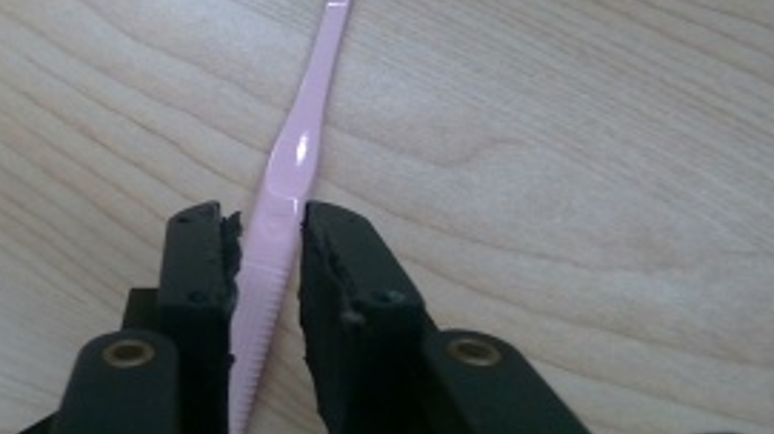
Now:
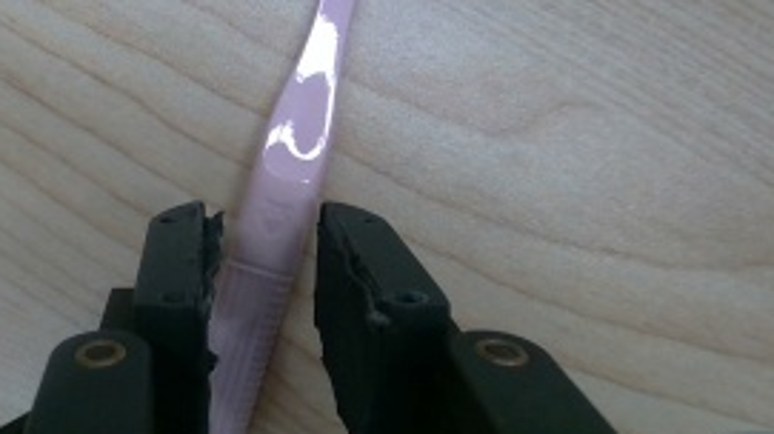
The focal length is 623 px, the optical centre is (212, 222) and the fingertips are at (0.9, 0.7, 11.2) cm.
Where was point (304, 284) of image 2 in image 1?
[293, 282]
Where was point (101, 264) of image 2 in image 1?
[142, 266]
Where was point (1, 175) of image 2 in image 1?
[71, 199]
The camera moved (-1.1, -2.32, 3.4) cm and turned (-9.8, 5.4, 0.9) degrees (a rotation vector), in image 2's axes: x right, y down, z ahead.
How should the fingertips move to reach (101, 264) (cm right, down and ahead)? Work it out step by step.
Same point in image 1: (142, 266)
Lens distortion: small
With the camera's turn undone = (142, 266) rotated by (9.8, -5.4, -0.9) degrees = (81, 161)
Parallax in y = 161 - 264 = -103 px
Pixels from centre = 161 - 222 = -61 px
Depth = (focal length * move down - pixels from centre * move ahead) / parallax = (623 * (-2.32) - (-61) * 3.4) / (-103) = (-1445.36 - (-207.4)) / (-103) = -1237.96 / (-103) = 12.0 cm
Right of the camera = (x - centre x) * depth / focal length = (101 - 212) * 12.0 / 623 = -2.1 cm
Down from the camera = (y - centre y) * depth / focal length = (264 - 222) * 12.0 / 623 = 0.8 cm
From the fingertips = (right, down, depth) - fingertips = (-2.1, 0.8, 12.0) - (0.9, 0.7, 11.2) = (-3.0, 0.1, 0.8) cm
Between the fingers? maybe
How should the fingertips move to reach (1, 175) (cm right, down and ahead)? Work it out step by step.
Same point in image 1: (71, 199)
Lens distortion: small
With the camera's turn undone = (71, 199) rotated by (9.8, -5.4, -0.9) degrees = (3, 91)
Parallax in y = 91 - 175 = -84 px
Pixels from centre = 91 - 222 = -131 px
Depth = (focal length * move down - pixels from centre * move ahead) / parallax = (623 * (-2.32) - (-131) * 3.4) / (-84) = (-1445.36 - (-445.4)) / (-84) = -999.96 / (-84) = 11.9 cm
Right of the camera = (x - centre x) * depth / focal length = (1 - 212) * 11.9 / 623 = -4.0 cm
Down from the camera = (y - centre y) * depth / focal length = (175 - 222) * 11.9 / 623 = -0.9 cm
From the fingertips = (right, down, depth) - fingertips = (-4.0, -0.9, 11.9) - (0.9, 0.7, 11.2) = (-4.9, -1.6, 0.7) cm
Between the fingers? maybe
